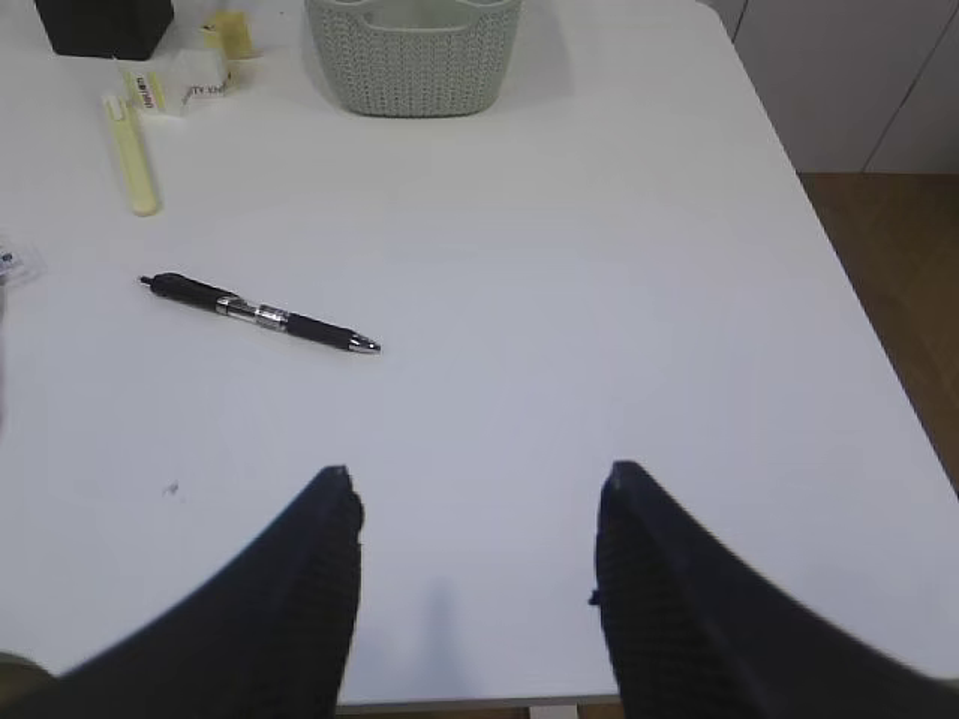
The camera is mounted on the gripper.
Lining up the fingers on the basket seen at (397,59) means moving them 0.04 metres left and 0.03 metres up.
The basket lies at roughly 0.50 metres from the camera.
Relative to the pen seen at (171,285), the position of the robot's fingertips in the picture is lower.
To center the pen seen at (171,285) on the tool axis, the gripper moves 0.17 metres left and 0.08 metres down.
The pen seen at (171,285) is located 0.35 metres from the end effector's fingertips.
